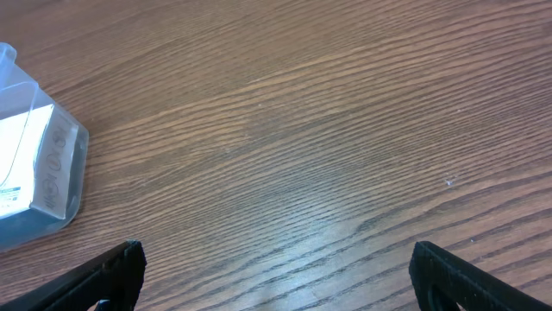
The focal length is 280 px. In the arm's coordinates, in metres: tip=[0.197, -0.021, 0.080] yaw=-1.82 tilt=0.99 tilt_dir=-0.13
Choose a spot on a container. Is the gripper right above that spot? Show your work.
Container: pixel (43, 135)
Going straight down, the gripper lands at: (301, 288)
Error right in the image ≈ -0.205 m
Error up in the image ≈ 0.113 m
Image right, in the arm's axes = (cos(yaw), sin(yaw)) = (cos(-1.82), sin(-1.82)) = (-0.247, -0.969)
Image up, in the arm's axes = (-sin(yaw), cos(yaw)) = (0.969, -0.247)
Move = error right · image right + error up · image up = -0.205 · (-0.247, -0.969) + 0.113 · (0.969, -0.247) = (0.160, 0.171) m
Target = tip + move = (0.197, -0.021) + (0.160, 0.171) = (0.357, 0.150) m
Distance to move = √(0.160² + 0.171²) = 0.234 m
Lined up (within 0.02 m)? 0.234 ≥ 0.02, so no
